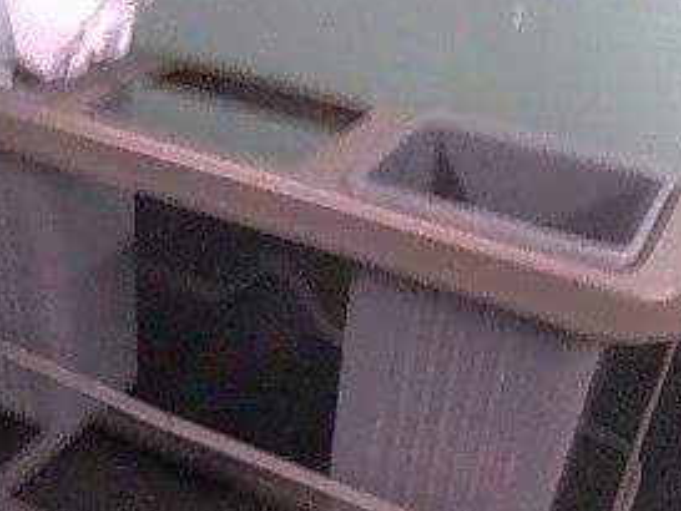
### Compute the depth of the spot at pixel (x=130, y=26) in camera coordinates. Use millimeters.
274mm.

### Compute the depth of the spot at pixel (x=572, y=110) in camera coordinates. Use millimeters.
789mm.

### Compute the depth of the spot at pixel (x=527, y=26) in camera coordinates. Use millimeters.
777mm.

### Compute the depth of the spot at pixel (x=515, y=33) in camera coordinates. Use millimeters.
784mm.

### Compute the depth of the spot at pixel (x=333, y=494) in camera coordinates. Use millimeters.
261mm.

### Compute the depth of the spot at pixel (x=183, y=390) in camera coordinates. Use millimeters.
414mm.

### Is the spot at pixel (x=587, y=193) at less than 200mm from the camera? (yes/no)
No.

